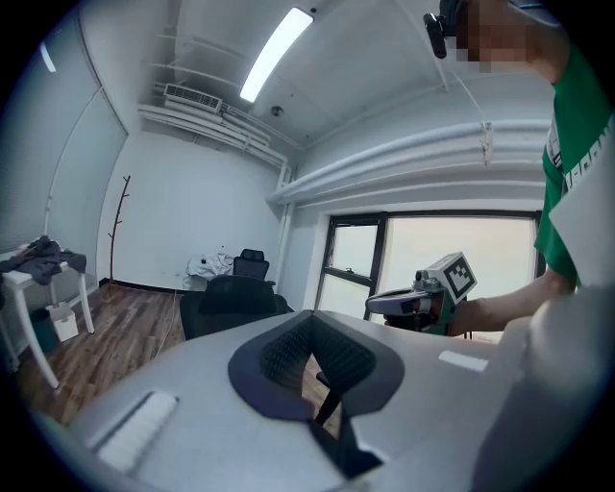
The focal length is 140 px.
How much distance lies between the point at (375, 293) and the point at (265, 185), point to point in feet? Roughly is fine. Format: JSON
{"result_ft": 8}
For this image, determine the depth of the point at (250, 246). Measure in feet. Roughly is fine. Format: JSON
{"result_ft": 8}
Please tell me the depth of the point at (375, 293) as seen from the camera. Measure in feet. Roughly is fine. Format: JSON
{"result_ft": 5}
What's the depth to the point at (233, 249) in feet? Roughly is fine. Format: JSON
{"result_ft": 8}
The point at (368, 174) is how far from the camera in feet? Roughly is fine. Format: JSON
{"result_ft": 4}
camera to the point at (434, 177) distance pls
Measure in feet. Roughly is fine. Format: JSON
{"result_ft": 3}
